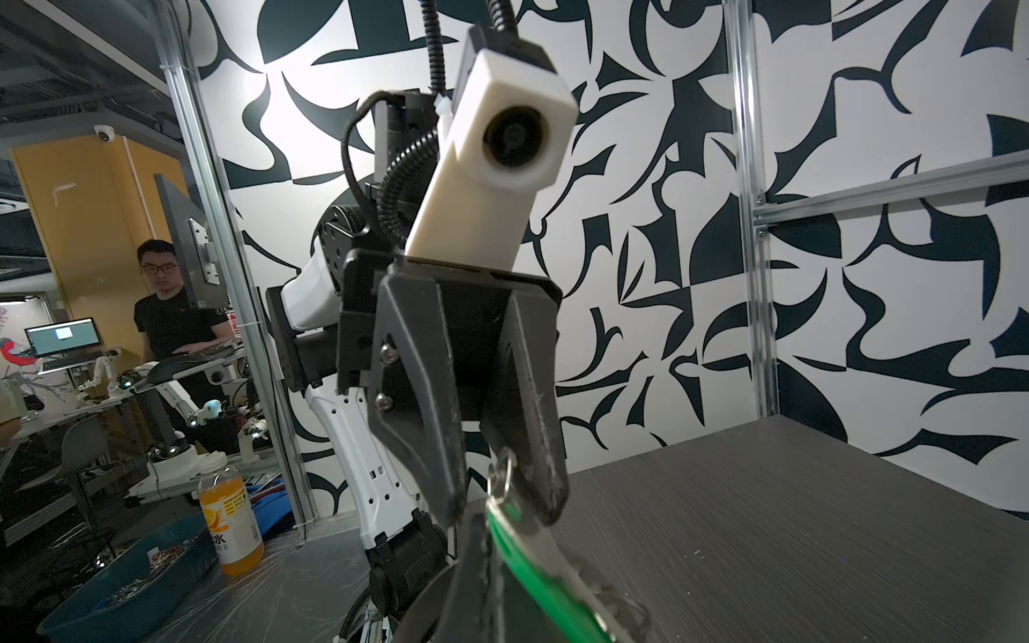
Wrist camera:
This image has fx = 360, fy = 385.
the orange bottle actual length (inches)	6.8
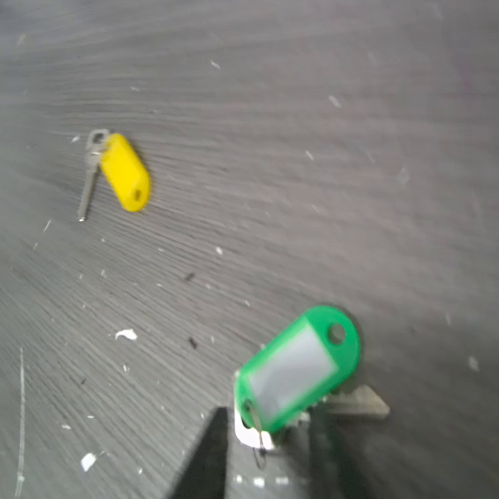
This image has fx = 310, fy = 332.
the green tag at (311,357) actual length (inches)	1.9
